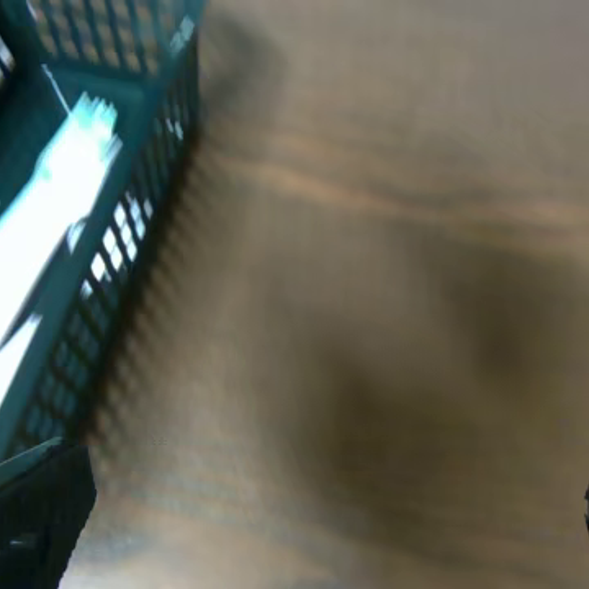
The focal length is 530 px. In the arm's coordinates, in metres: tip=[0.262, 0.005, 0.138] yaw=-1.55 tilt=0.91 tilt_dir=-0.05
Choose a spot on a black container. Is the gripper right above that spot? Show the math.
Black container: at (15, 54)
Going straight down, the gripper lands at: (304, 531)
Error right in the image ≈ -0.168 m
Error up in the image ≈ 0.237 m
Image right, in the arm's axes = (cos(yaw), sin(yaw)) = (cos(-1.55), sin(-1.55)) = (0.021, -1.000)
Image up, in the arm's axes = (-sin(yaw), cos(yaw)) = (1.000, 0.021)
Move = error right · image right + error up · image up = -0.168 · (0.021, -1.000) + 0.237 · (1.000, 0.021) = (0.233, 0.173) m
New position = tip + move = (0.262, 0.005) + (0.233, 0.173) = (0.495, 0.178) m
Distance to move = √(0.233² + 0.173²) = 0.290 m
Lined up (within 0.02 m)? 0.290 ≥ 0.02, so no
